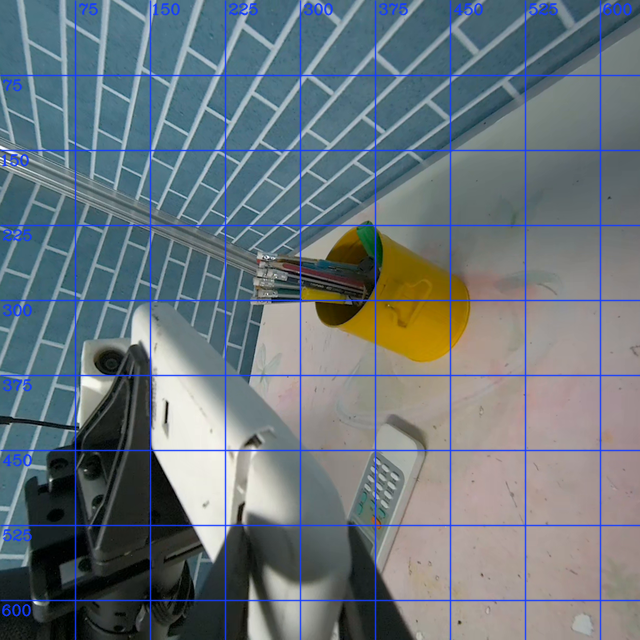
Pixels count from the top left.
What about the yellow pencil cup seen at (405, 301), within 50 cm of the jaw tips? Yes.
